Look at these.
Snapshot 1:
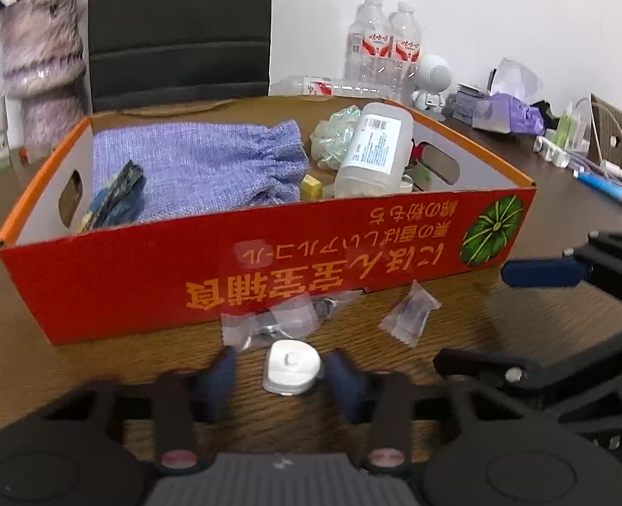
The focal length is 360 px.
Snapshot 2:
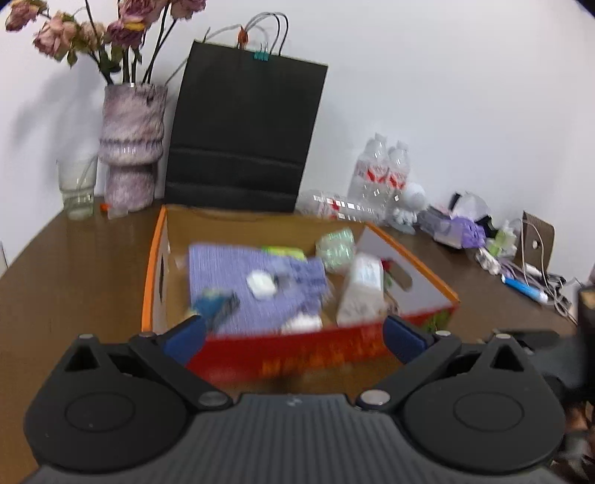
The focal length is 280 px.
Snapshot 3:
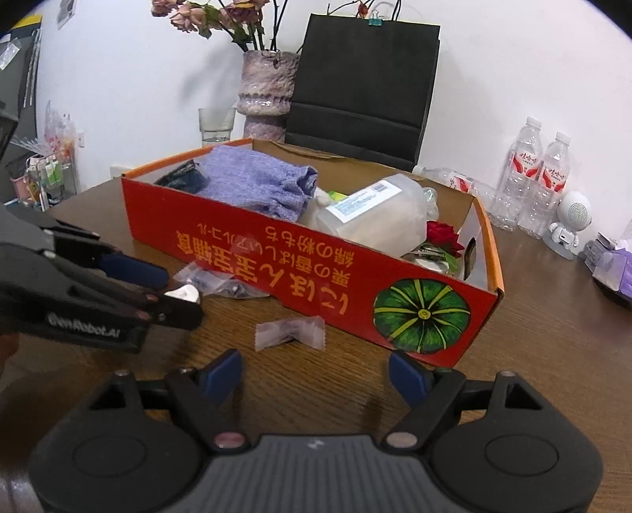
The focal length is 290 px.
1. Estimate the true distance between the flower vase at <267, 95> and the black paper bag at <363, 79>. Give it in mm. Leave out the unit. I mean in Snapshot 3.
201
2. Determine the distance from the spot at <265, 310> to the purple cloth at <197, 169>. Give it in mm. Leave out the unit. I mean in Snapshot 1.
103
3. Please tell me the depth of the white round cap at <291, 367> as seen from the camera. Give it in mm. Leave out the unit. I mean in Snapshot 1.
161
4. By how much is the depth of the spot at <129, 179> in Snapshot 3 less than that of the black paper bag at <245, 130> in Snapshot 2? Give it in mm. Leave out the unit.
239
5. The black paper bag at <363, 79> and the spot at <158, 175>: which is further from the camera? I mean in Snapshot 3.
black paper bag at <363, 79>
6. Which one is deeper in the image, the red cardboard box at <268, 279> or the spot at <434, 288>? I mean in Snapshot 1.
spot at <434, 288>
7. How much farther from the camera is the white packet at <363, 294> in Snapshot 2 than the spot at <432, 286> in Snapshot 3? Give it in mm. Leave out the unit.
139
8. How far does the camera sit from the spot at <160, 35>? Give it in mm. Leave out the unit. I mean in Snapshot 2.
304
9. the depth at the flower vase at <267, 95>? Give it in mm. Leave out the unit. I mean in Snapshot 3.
500
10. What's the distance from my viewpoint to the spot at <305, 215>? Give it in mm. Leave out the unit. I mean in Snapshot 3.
267
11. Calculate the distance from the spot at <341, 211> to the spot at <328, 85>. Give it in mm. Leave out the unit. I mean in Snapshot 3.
395
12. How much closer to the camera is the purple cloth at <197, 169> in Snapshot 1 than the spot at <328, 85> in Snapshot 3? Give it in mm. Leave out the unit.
233
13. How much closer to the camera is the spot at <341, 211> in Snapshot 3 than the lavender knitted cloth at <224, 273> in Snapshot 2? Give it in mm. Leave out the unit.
48
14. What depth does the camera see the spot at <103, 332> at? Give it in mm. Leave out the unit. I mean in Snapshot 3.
100
